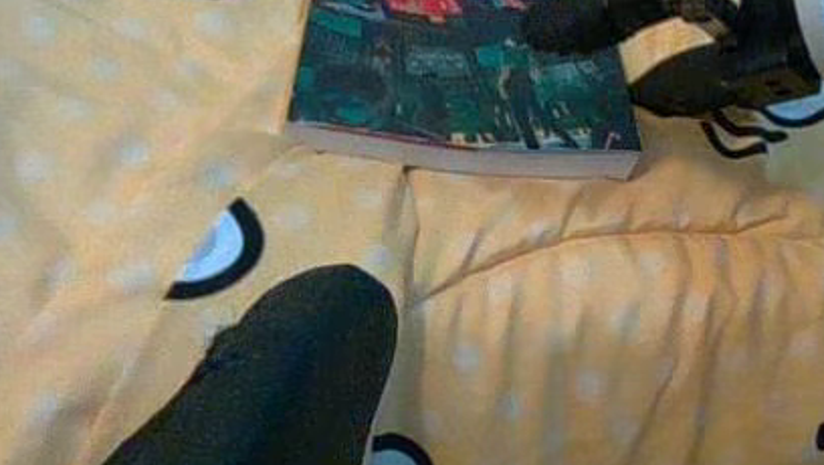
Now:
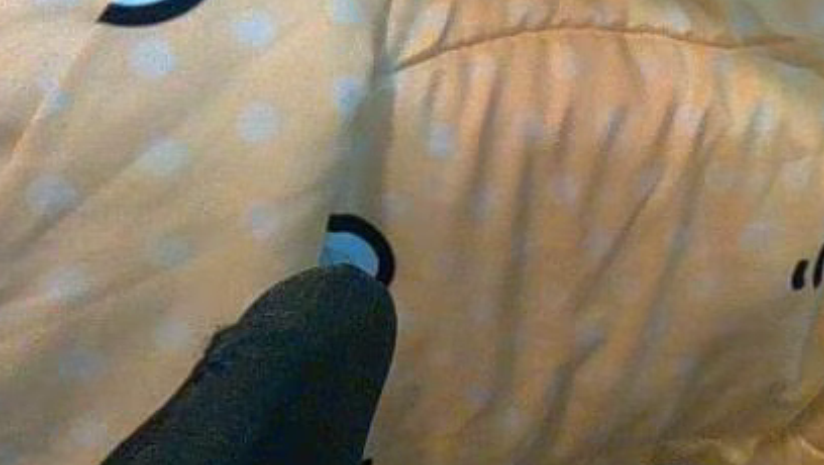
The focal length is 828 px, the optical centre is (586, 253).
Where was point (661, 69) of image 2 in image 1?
[664, 264]
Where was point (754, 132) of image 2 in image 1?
[759, 309]
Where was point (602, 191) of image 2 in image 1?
[623, 382]
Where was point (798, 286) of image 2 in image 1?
[823, 447]
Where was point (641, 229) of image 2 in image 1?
[664, 413]
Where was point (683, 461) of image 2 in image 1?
out of view
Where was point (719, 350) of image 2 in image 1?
out of view
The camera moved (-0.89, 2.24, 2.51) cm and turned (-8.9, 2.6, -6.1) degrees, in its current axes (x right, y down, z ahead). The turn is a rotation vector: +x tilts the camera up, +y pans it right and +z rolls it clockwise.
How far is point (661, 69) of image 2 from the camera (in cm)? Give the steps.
Same point in image 1: (664, 264)
Lens distortion: small
Corrected for the turn = (664, 264) rotated by (8.9, -2.6, 6.1) degrees = (632, 141)
Disparity in y = 141 - 69 = 72 px
Pixels from centre = 141 - 253 = -112 px
Depth = (focal length · move down - pixels from centre · move ahead) / disparity = (828 · 2.24 - (-112) · 2.51) / 72 = (1854.72 - (-281.12)) / 72 = 2135.84 / 72 = 29.7 cm
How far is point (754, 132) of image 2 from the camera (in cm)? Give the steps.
Same point in image 1: (759, 309)
Lens distortion: small
Corrected for the turn = (759, 309) rotated by (8.9, -2.6, 6.1) degrees = (720, 196)
Disparity in y = 196 - 132 = 64 px
Pixels from centre = 196 - 253 = -57 px
Depth = (focal length · move down - pixels from centre · move ahead) / disparity = (828 · 2.24 - (-57) · 2.51) / 64 = (1854.72 - (-143.07)) / 64 = 1997.79 / 64 = 31.2 cm
